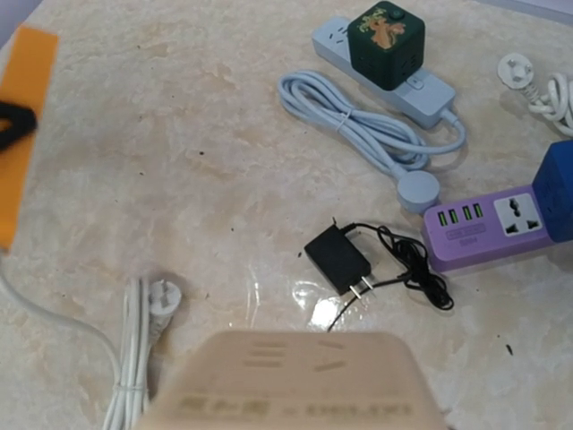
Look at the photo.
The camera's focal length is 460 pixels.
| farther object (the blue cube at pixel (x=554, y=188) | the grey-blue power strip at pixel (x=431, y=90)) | grey-blue power strip |
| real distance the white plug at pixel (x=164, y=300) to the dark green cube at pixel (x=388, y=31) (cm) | 32 |
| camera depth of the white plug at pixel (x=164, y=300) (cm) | 42 |
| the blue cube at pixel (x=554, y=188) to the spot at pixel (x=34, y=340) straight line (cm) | 50 |
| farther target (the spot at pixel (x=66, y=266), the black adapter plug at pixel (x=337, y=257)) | spot at pixel (x=66, y=266) |
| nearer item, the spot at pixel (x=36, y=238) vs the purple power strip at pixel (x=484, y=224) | purple power strip at pixel (x=484, y=224) |
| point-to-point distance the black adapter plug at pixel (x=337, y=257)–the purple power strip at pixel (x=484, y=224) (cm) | 13 |
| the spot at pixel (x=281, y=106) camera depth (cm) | 49 |
